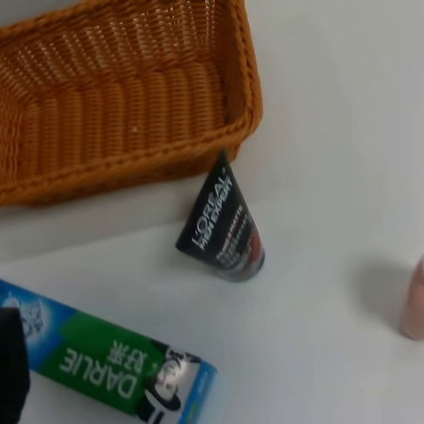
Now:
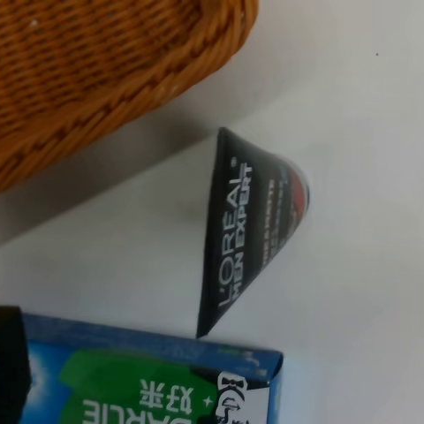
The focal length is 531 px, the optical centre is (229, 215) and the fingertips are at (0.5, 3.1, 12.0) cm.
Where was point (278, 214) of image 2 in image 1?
[239, 233]
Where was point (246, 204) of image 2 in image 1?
[223, 201]
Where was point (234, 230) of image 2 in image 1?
[213, 208]
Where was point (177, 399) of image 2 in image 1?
[134, 360]
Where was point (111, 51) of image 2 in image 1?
[171, 138]
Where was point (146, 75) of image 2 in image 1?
[191, 140]
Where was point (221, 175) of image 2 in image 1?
[215, 173]
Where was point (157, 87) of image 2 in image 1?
[195, 146]
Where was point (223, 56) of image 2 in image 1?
[234, 140]
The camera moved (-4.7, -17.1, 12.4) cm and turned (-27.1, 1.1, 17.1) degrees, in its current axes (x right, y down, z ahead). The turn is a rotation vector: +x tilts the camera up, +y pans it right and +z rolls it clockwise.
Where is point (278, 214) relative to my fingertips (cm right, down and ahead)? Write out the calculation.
In image 1: (239, 233)
Lens distortion: small
With the camera's turn undone = (239, 233) rotated by (27.1, -1.1, -17.1) degrees = (194, -33)
Shift in y = -33 - 214 = -247 px
Pixels from centre = -33 - 215 = -248 px
Depth = (focal length * move down - pixels from centre * move ahead) / shift = (531 * (-17.1) - (-248) * 12.4) / (-247) = (-9080.1 - (-3075.2)) / (-247) = -6004.9 / (-247) = 24.3 cm
Right of the camera = (x - centre x) * depth / focal length = (278 - 229) * 24.3 / 531 = 2.2 cm
Down from the camera = (y - centre y) * depth / focal length = (214 - 215) * 24.3 / 531 = 0.0 cm
From the fingertips = (right, down, depth) - fingertips = (2.2, 0.0, 24.3) - (0.5, 3.1, 12.0) = (1.7, -3.1, 12.3) cm
Between the fingers? no
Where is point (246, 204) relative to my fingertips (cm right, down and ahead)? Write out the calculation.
In image 1: (223, 201)
Lens distortion: small
With the camera's turn undone = (223, 201) rotated by (27.1, -1.1, -17.1) degrees = (166, -66)
Shift in y = -66 - 204 = -270 px
Pixels from centre = -66 - 215 = -281 px
Depth = (focal length * move down - pixels from centre * move ahead) / shift = (531 * (-17.1) - (-281) * 12.4) / (-270) = (-9080.1 - (-3484.4)) / (-270) = -5595.7 / (-270) = 20.7 cm
Right of the camera = (x - centre x) * depth / focal length = (246 - 229) * 20.7 / 531 = 0.7 cm
Down from the camera = (y - centre y) * depth / focal length = (204 - 215) * 20.7 / 531 = -0.4 cm
From the fingertips = (right, down, depth) - fingertips = (0.7, -0.4, 20.7) - (0.5, 3.1, 12.0) = (0.2, -3.5, 8.7) cm
Between the fingers? no
